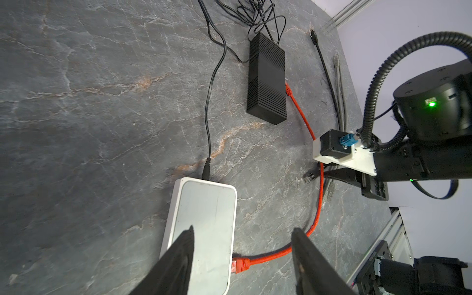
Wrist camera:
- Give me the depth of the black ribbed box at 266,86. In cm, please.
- around 27.0 centimetres
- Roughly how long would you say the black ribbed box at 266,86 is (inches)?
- around 5.6 inches
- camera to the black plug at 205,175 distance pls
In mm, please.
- around 192 millimetres
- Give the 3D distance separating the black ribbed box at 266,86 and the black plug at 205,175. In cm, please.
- around 16.6 centimetres
